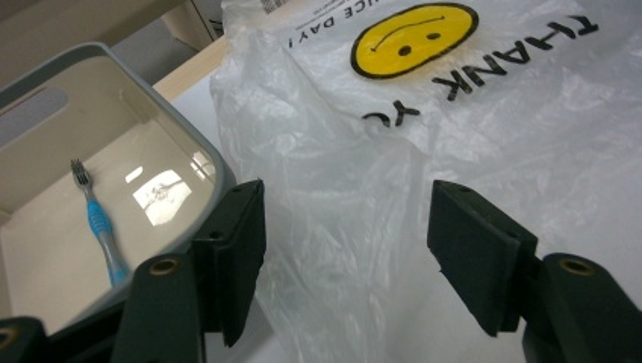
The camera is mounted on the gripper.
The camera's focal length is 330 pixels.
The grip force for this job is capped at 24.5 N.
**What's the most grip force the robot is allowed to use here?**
The grip force may go up to 24.5 N.

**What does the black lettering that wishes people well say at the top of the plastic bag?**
"NICE DAY!"

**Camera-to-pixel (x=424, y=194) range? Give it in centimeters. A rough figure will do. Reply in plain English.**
22 cm, roughly.

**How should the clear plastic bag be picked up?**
Gently, as thin plastic tears easily.

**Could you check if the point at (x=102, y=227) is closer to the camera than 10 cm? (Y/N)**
N

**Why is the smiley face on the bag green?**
It's actually yellow, not green.

